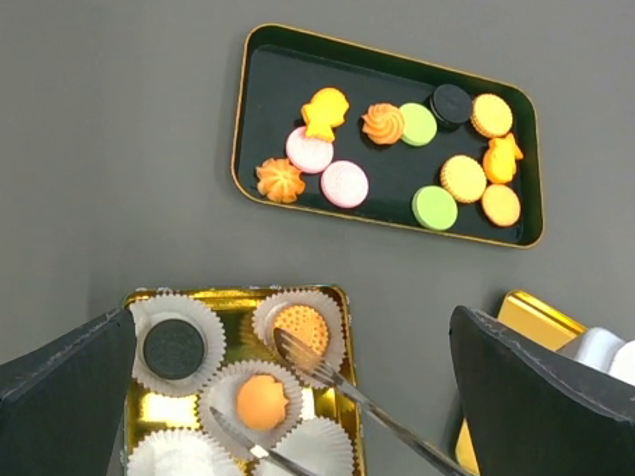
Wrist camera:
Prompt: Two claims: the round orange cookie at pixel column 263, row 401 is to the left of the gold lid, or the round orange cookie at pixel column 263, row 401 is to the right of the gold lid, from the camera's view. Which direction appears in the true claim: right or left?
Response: Left

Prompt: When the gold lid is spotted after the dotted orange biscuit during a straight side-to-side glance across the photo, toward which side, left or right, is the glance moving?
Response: Right

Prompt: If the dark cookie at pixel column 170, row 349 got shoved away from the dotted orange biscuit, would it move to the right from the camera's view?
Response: No

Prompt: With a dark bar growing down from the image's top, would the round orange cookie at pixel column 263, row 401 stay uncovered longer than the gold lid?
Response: Yes

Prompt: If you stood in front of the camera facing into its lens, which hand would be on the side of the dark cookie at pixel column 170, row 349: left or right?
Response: Right

